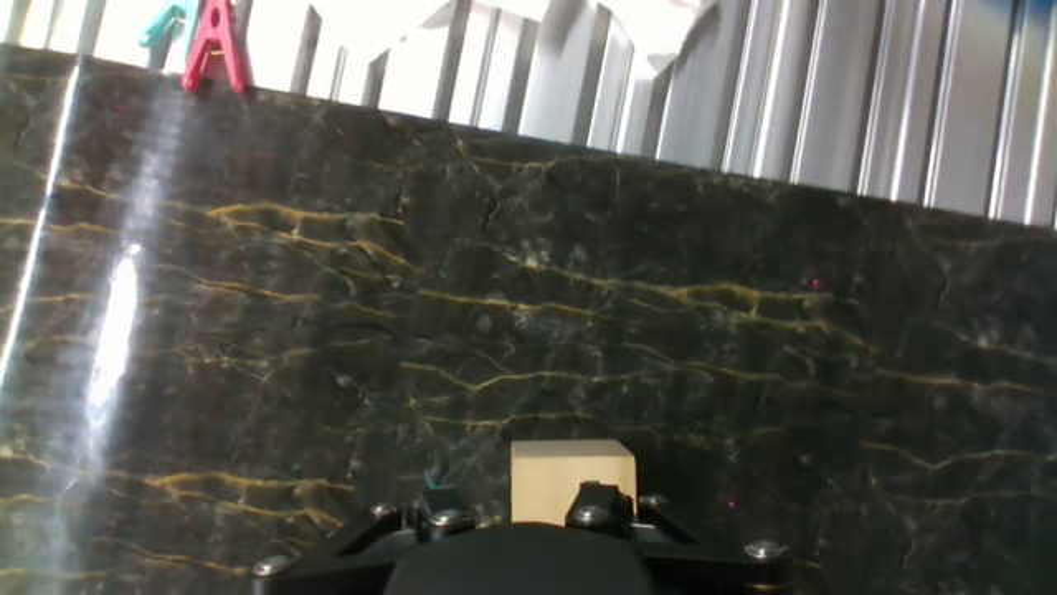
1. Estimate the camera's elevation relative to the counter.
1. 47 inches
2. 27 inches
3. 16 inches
3.
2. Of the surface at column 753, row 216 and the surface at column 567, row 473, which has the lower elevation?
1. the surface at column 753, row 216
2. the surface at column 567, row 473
1.
